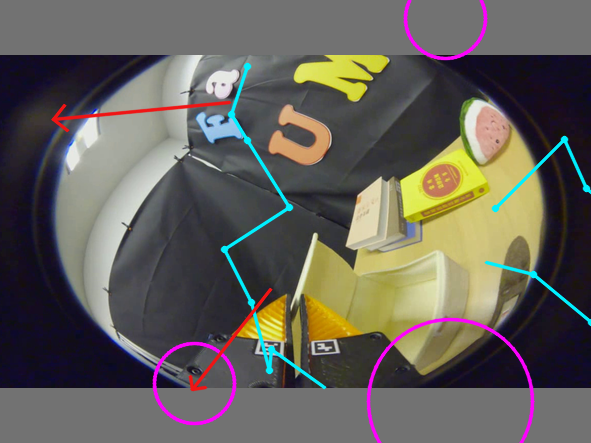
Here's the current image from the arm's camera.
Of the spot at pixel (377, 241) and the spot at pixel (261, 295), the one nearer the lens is the spot at pixel (377, 241).
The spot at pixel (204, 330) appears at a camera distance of 636mm.
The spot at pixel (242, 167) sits 1083mm from the camera.
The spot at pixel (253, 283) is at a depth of 887mm.
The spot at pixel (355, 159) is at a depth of 705mm.
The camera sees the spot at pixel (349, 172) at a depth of 784mm.
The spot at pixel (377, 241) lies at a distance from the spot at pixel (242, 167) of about 1026mm.
